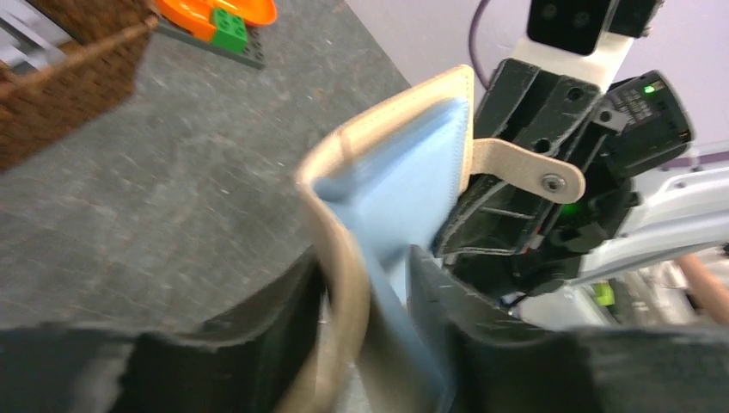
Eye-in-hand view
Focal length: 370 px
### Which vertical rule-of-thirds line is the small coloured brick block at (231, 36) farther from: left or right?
right

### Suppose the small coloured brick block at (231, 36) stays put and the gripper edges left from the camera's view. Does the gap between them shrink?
yes

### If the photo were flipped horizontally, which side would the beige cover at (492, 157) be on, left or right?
left

